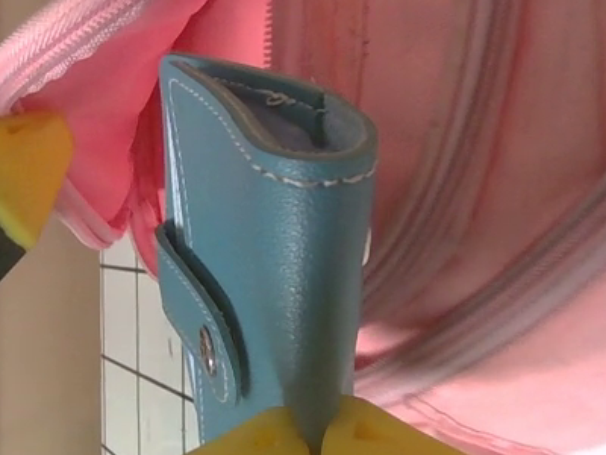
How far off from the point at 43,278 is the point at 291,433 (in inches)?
27.22

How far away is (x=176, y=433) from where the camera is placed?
51.5cm

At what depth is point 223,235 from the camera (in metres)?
0.097

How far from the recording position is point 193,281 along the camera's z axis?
0.115 meters

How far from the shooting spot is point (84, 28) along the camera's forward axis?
0.144 m

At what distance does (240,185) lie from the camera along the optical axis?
3.31 inches

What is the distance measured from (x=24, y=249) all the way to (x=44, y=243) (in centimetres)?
56.7

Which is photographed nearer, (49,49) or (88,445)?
(49,49)

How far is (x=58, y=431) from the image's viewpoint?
0.714m

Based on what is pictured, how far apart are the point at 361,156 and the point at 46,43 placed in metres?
0.109

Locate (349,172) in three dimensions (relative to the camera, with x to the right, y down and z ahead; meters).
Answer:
(0.006, -0.007, 0.072)

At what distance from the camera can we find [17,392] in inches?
27.06

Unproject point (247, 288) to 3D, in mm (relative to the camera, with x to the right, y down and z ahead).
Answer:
(-8, 9, 92)

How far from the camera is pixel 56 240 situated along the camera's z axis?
708mm

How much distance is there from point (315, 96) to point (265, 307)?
34mm

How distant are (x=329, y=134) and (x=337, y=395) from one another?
0.038 meters

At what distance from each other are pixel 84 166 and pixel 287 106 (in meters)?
0.128

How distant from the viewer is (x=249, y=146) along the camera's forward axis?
0.077m

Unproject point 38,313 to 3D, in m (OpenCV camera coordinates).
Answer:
(-0.309, 0.100, 0.698)
